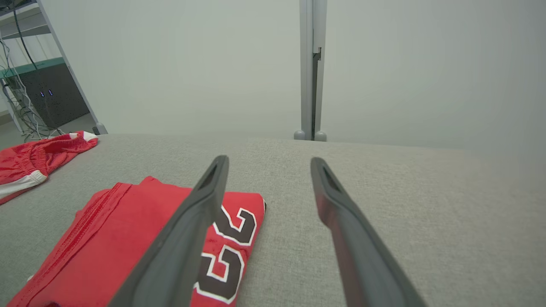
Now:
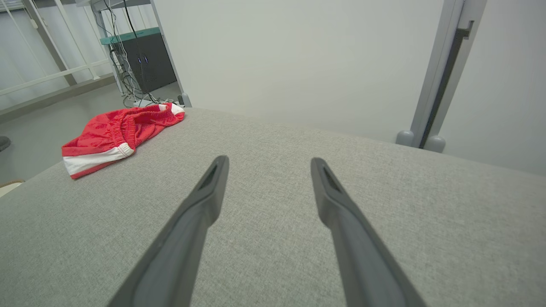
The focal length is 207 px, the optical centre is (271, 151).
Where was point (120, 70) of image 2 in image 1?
[17, 107]
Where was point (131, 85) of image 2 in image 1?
[33, 121]
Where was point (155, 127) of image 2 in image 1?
[67, 154]
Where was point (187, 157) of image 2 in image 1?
[102, 173]
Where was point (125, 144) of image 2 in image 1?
[37, 171]
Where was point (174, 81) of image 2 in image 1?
[86, 113]
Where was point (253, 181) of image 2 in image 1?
[161, 179]
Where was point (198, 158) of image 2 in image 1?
[112, 172]
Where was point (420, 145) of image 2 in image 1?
[312, 139]
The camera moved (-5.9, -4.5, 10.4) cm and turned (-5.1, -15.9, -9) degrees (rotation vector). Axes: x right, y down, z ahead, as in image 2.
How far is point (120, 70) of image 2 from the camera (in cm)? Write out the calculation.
In image 1: (17, 107)
Lens distortion: too large to triangulate
Depth by eye ≈ 189.2 cm
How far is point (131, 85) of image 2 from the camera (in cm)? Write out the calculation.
In image 1: (33, 121)
Lens distortion: too large to triangulate
Depth by eye ≈ 187.4 cm
